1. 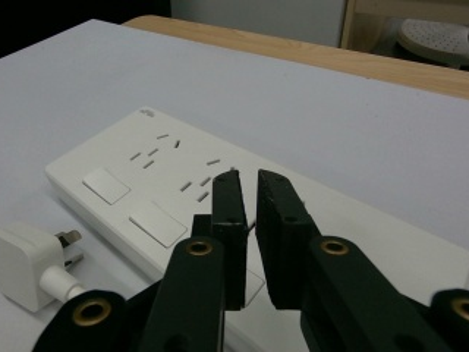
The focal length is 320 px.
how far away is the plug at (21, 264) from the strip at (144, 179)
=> About 0.070 m.
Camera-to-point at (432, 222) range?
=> About 0.175 m.
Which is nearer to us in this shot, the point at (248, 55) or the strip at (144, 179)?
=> The strip at (144, 179).
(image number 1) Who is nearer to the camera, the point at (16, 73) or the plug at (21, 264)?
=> The plug at (21, 264).
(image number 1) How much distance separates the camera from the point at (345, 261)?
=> About 0.065 m.
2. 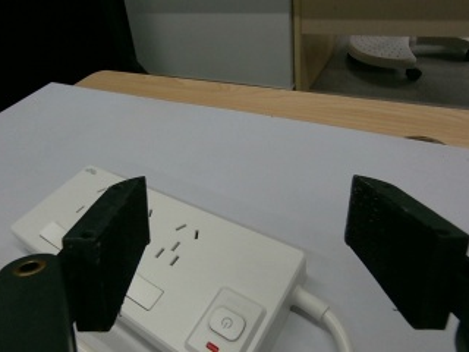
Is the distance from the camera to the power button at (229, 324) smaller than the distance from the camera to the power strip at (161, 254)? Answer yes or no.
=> Yes.
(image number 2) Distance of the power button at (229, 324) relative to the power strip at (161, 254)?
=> About 0.065 m.
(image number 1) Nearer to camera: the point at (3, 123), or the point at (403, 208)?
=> The point at (403, 208).
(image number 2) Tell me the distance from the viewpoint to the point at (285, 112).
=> About 0.392 m.
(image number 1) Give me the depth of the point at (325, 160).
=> About 0.215 m.
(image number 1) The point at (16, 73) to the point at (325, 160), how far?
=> About 0.352 m.
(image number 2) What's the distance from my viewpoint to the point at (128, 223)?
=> About 0.083 m.
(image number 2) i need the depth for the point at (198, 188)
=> About 0.283 m.
